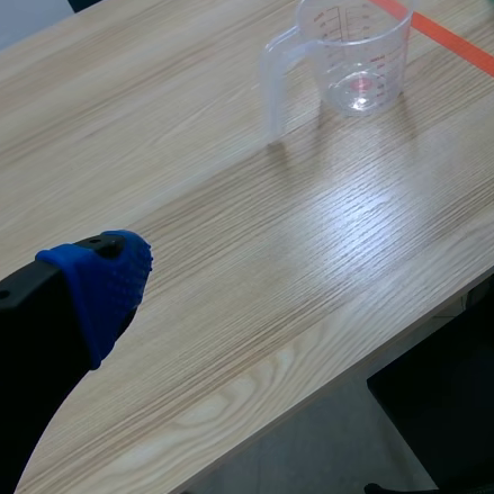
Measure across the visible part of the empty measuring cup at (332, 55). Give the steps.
True size ≈ 11.4 cm
Edges: (261, 63), (406, 48)
Size in the image = √((406 − 261)² + (63 − 48)²) = 146 px
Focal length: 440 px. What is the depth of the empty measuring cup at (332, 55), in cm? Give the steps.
Depth = focal length × true size / size in the image = 440 × 11.4 / 146 = 34.4 cm
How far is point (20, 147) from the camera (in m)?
0.458
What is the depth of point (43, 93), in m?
0.503
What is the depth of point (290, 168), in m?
0.376
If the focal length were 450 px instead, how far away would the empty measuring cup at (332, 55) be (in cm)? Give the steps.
Depth = focal length × true size / size in the image = 450 × 11.4 / 146 = 35.1 cm
